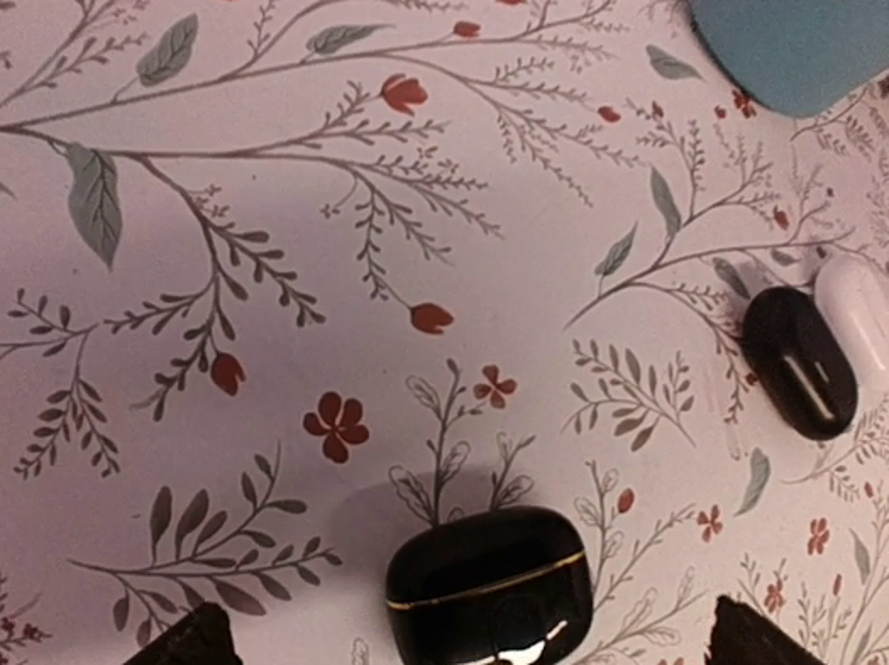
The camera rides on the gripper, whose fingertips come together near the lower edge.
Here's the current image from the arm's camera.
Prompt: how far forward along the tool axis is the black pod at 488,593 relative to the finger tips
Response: 2.7cm

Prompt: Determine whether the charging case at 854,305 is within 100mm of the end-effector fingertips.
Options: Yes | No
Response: No

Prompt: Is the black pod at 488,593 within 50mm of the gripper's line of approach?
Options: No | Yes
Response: Yes

